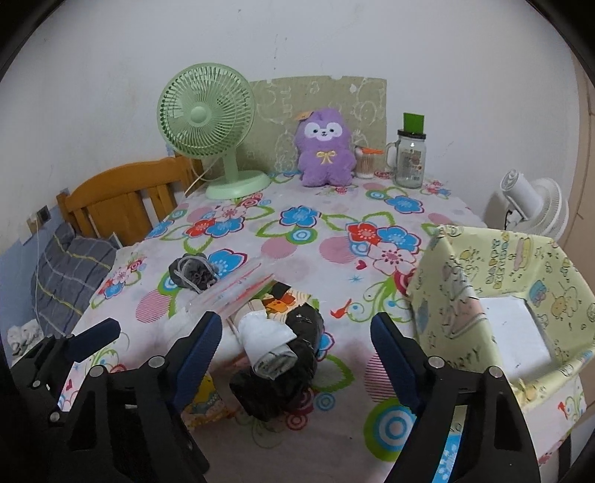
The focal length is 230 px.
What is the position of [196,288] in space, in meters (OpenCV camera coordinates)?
(-0.117, 0.040, 0.251)

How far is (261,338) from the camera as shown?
0.142 m

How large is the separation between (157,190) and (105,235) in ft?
1.489

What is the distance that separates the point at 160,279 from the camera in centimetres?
29.4

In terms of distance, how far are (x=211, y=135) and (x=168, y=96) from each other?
0.141 metres

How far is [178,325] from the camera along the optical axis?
19.4 cm

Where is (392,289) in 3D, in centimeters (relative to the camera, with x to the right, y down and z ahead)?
(11.3, 4.1, 24.9)

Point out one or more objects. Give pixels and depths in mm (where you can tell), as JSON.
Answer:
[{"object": "white floor fan", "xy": [532, 208]}, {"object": "crumpled black bag", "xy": [301, 334]}, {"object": "yellow patterned box", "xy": [502, 297]}, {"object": "rolled white bag", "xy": [268, 346], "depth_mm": 134}]

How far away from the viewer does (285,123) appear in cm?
56.3

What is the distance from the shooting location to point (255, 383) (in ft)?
0.427

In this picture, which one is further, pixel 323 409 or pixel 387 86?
pixel 387 86

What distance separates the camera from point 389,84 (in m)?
0.459

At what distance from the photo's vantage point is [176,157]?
23.31 inches

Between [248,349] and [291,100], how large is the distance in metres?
0.614

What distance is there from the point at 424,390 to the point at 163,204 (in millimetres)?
851

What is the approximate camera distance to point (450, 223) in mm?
358

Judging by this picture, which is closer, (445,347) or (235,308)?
(445,347)

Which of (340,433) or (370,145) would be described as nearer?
(340,433)
